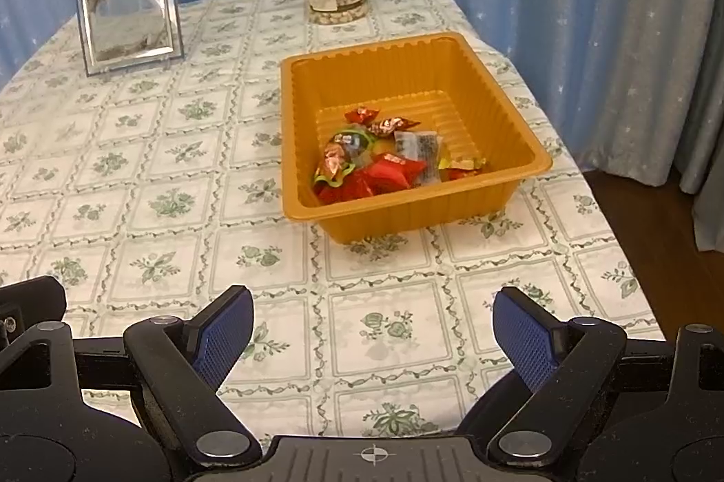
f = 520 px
> I'm curious how wide the orange basket is. In inches, please.
8.4
